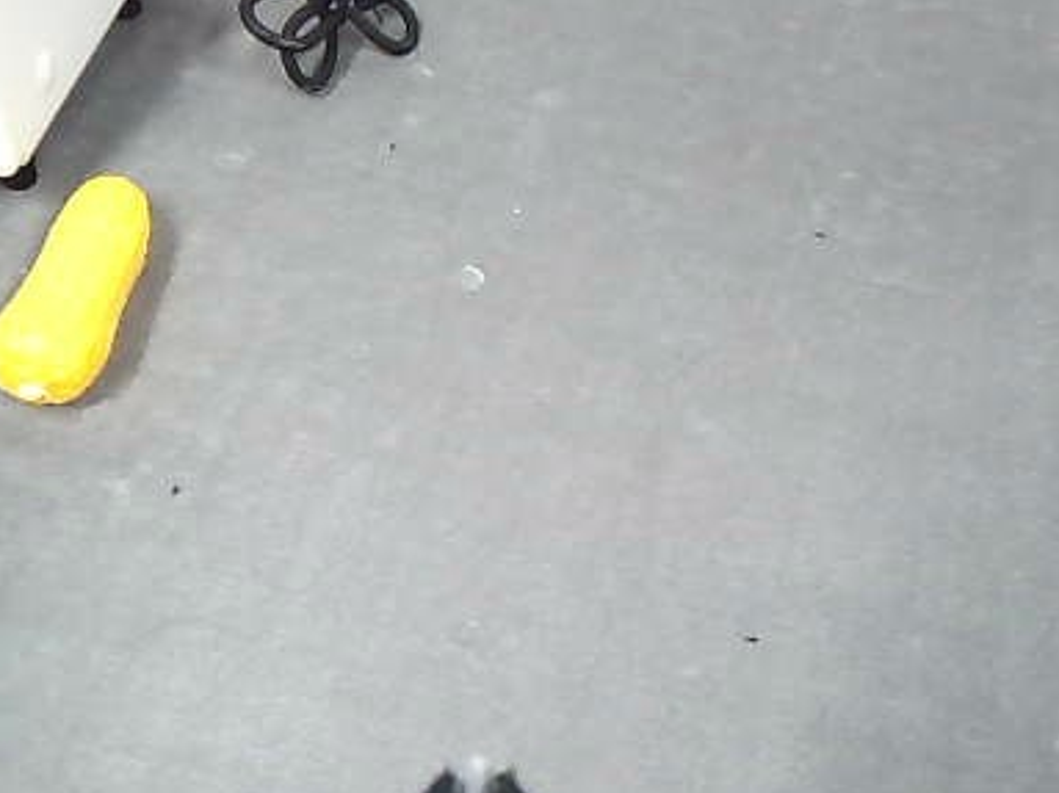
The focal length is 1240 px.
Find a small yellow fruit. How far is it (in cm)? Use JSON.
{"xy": [53, 335], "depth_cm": 51.7}
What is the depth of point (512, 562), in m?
0.515
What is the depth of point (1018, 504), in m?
0.546
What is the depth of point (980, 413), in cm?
57.1
